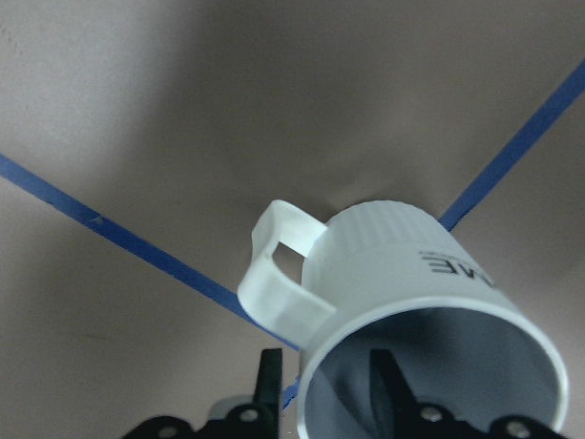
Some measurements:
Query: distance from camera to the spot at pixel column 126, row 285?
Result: 22.8 centimeters, roughly.
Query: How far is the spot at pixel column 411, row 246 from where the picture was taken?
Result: Its depth is about 15.5 centimeters.
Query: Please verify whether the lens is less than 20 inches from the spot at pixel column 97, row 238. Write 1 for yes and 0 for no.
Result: 1
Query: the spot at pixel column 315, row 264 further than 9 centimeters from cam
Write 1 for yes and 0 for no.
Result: 1
